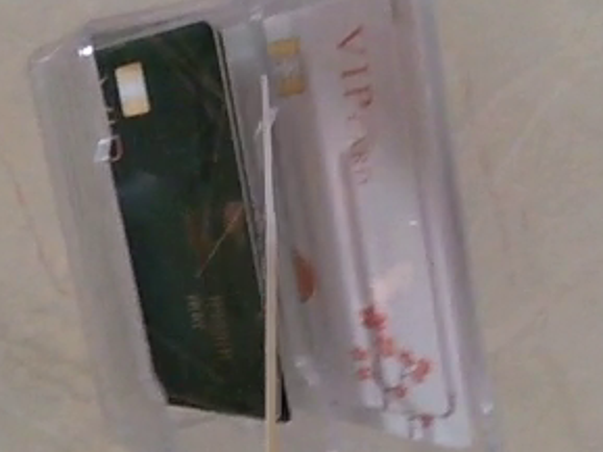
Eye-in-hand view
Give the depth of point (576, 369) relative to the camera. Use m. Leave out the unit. 0.238
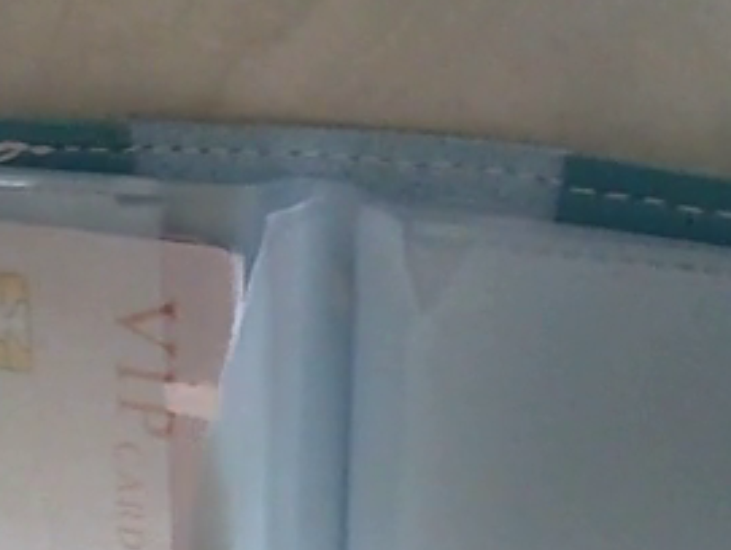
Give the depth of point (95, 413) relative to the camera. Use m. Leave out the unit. 0.110
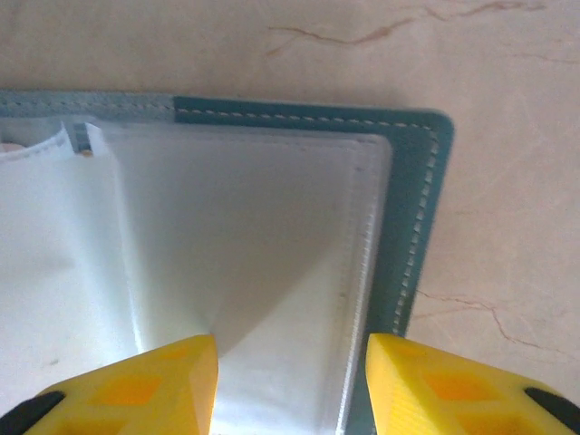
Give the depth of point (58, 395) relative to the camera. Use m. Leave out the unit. 0.063
